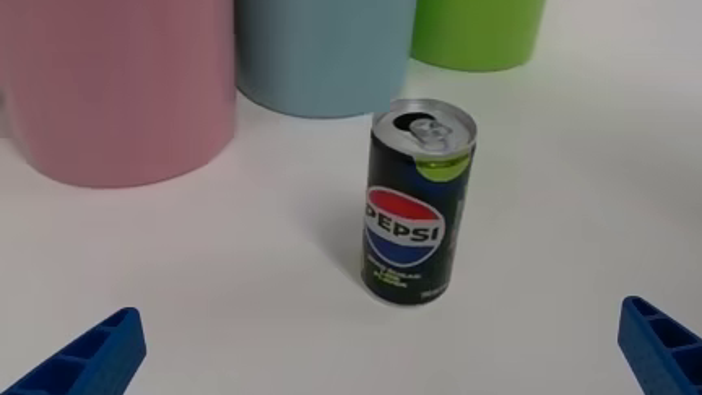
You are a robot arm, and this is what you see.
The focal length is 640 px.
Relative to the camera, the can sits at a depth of 0.298 meters.
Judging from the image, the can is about 0.109 meters long.
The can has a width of 0.048 meters.
